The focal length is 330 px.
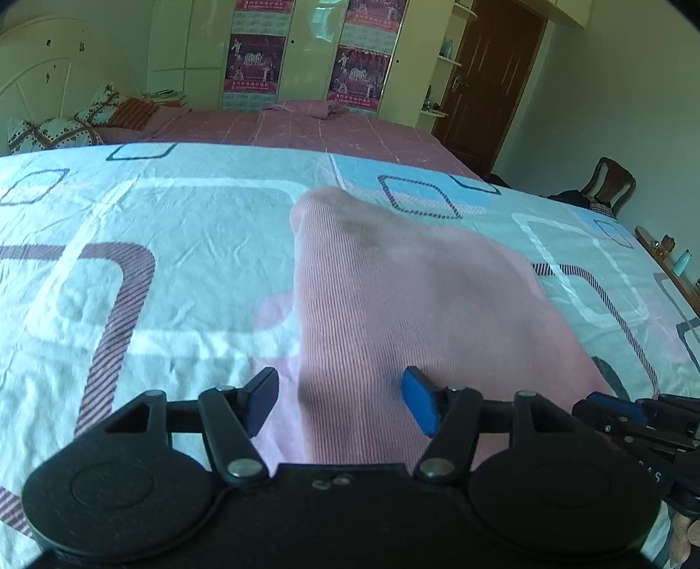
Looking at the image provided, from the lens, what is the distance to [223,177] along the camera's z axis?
0.358 meters

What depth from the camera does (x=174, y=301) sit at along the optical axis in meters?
0.216

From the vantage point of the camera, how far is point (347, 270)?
0.194m

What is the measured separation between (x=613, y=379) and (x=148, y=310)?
440 mm

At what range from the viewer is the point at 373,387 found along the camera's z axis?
0.148 m

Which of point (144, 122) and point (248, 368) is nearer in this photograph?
point (248, 368)

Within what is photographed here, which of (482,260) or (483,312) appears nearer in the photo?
(483,312)

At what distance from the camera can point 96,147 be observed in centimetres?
38.3

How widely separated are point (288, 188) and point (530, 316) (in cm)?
29.0

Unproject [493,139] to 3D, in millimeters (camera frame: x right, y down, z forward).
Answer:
(1571, -1638, 2837)

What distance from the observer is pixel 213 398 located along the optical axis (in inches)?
3.55

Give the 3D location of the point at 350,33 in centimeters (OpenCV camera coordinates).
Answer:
(5.6, -179.8, 168.0)

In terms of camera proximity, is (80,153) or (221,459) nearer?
(221,459)

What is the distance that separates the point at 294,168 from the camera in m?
0.406

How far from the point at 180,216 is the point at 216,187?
0.068 m

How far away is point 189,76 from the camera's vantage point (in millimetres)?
1701

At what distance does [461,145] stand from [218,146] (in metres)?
3.068

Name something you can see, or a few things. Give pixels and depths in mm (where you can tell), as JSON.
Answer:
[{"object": "door-side shelves", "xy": [446, 47]}, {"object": "pink garment", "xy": [416, 306], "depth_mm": 190}]
